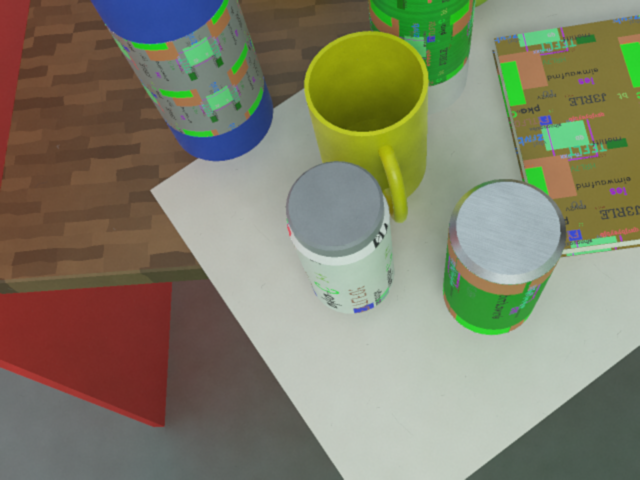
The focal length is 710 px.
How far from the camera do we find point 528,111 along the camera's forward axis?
1.807 ft

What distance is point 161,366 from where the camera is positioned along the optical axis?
1.279 m

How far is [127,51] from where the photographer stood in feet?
1.535

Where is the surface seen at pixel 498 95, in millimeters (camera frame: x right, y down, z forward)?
(146, -118, 579)

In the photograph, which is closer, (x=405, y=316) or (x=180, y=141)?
(x=405, y=316)

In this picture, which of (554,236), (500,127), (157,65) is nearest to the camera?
(554,236)

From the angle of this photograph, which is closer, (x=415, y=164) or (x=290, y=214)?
(x=290, y=214)

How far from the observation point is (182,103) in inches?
20.05

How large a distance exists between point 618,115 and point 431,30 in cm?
16.9

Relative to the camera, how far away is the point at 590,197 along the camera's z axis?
20.38 inches

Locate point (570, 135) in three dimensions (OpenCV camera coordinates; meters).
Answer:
(0.190, -0.079, 0.539)

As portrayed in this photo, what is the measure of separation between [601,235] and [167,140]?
35.4 cm

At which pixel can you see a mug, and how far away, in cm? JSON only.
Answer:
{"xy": [368, 101], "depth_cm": 55.7}

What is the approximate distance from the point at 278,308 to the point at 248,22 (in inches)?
10.71

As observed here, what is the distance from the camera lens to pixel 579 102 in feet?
1.798

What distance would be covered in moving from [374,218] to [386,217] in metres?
0.021

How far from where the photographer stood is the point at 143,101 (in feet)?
2.042

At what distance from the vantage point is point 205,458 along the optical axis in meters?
1.242

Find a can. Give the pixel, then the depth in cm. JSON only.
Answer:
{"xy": [500, 254], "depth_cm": 40.0}
